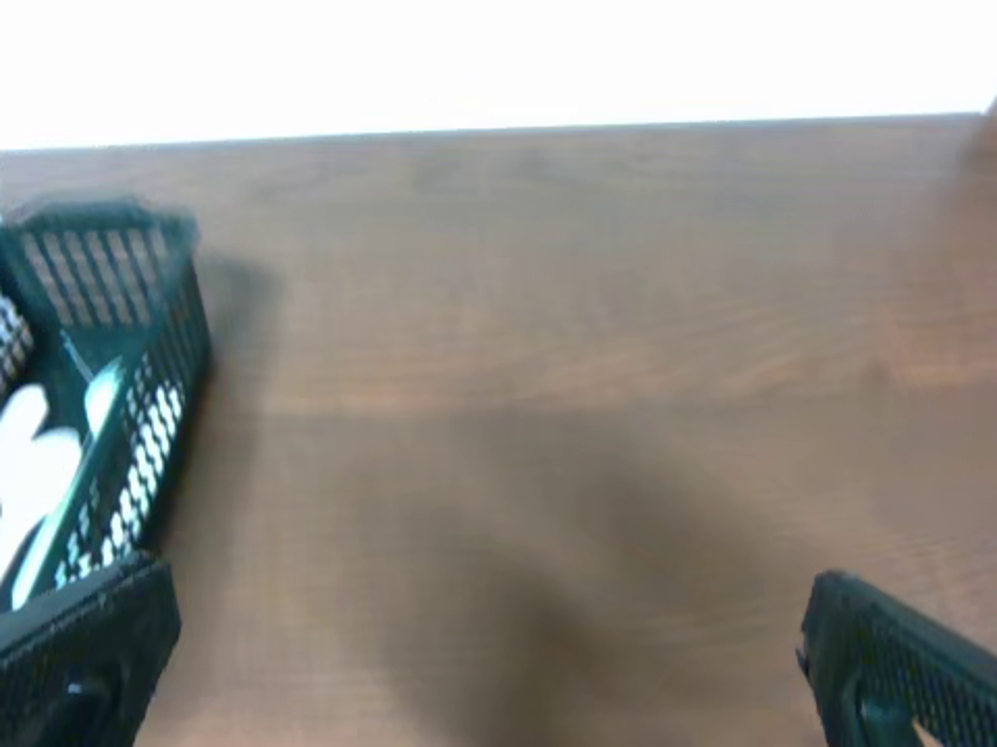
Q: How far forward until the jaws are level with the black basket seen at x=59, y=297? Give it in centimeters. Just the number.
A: 30.5
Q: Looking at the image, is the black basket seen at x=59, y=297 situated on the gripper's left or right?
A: left
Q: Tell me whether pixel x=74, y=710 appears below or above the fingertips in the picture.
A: below
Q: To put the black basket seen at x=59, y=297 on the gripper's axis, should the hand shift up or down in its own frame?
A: down
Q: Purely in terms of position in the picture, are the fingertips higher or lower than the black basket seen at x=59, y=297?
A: lower
